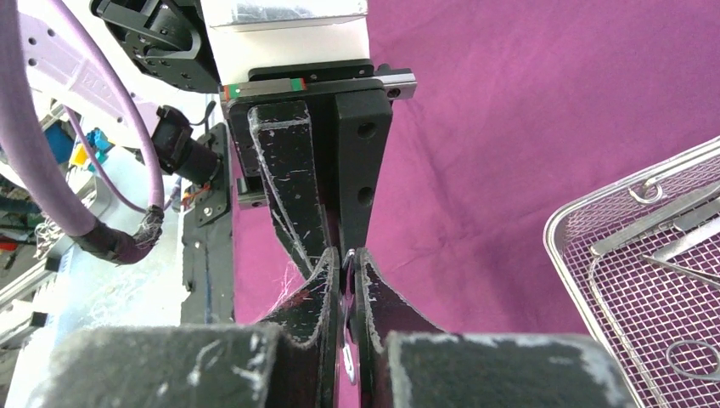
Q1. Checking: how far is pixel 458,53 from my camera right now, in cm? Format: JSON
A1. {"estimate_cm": 45.2}

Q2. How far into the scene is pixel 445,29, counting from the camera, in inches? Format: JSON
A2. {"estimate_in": 18.8}

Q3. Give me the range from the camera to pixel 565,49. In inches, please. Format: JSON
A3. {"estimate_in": 15.0}

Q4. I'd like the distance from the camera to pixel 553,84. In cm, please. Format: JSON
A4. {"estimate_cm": 37.2}

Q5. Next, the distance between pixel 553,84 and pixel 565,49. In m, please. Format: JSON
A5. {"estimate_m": 0.044}

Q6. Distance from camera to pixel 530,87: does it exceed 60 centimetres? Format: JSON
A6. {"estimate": false}

